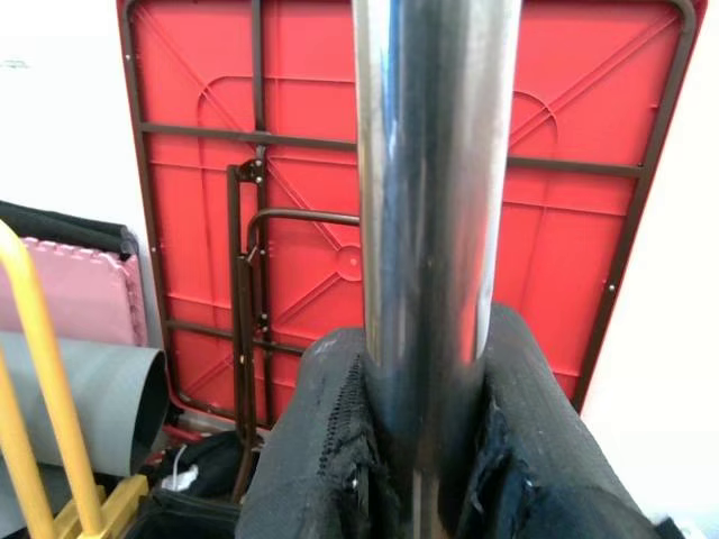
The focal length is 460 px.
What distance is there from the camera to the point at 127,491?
1044 mm

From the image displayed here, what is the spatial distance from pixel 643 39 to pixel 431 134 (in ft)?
2.275

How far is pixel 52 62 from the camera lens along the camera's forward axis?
961 mm

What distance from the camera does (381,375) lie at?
6.9 centimetres

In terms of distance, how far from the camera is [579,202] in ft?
2.285

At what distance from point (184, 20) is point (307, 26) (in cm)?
22.5

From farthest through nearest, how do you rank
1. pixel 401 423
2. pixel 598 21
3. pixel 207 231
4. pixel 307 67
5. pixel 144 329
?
pixel 144 329 > pixel 207 231 > pixel 307 67 > pixel 598 21 > pixel 401 423

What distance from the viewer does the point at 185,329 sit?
3.336ft

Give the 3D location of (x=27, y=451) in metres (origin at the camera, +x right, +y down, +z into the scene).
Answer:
(-0.617, 0.345, 0.843)

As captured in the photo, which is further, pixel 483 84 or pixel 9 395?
pixel 9 395

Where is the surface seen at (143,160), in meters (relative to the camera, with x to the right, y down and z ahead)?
(-0.424, -0.205, 0.886)

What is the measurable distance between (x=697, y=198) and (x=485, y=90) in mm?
813

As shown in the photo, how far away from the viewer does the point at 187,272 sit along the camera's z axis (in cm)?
96.6

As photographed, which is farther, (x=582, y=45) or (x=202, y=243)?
(x=202, y=243)

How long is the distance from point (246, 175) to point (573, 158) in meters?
0.530

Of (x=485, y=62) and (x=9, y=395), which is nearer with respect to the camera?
(x=485, y=62)

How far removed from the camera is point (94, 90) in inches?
37.46

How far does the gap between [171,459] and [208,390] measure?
8.76 inches

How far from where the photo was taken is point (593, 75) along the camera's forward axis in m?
0.629

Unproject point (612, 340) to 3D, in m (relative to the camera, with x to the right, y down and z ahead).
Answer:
(0.457, 0.137, 0.829)

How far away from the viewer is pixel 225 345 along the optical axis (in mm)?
1004

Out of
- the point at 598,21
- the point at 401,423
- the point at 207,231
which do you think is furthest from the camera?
the point at 207,231

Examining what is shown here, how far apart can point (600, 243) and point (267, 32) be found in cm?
62.6
